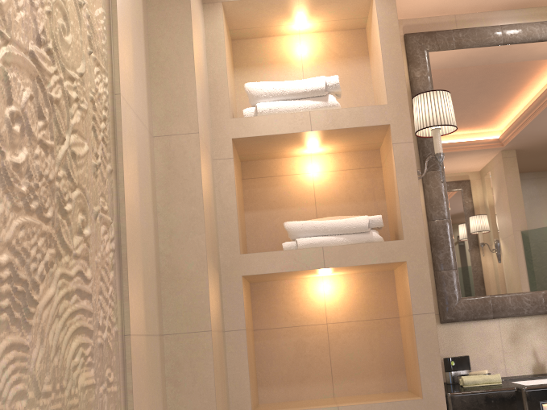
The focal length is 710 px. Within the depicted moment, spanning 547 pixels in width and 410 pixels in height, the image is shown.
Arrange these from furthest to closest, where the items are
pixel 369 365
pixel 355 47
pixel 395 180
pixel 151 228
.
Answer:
pixel 355 47 > pixel 369 365 > pixel 395 180 > pixel 151 228

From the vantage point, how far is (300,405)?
268 centimetres

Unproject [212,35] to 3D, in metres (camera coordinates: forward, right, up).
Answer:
(2.80, -0.24, 0.66)

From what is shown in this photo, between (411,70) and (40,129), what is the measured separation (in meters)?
2.19

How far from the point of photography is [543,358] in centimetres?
300

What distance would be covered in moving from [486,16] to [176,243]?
1.92 m

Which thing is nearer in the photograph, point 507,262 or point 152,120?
point 152,120

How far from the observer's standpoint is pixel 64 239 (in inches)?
57.2

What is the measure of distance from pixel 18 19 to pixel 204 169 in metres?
1.14

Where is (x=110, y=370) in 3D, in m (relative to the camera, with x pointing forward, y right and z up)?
(1.71, -0.39, -0.39)

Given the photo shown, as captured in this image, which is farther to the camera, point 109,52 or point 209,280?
point 209,280

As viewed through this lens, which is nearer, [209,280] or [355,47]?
[209,280]

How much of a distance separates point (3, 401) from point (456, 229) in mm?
2341

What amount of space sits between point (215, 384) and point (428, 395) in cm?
80

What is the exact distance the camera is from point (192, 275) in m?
2.26

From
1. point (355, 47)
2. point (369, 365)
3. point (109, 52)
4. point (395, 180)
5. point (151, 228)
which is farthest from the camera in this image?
point (355, 47)

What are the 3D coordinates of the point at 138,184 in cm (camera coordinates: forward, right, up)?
(205, -39, 6)

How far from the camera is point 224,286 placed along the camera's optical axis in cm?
262

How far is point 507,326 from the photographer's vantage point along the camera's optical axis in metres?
3.03

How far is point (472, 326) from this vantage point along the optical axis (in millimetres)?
3038

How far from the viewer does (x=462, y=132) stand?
10.4 feet

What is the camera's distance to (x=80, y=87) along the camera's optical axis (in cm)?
165

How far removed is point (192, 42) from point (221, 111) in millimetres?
395
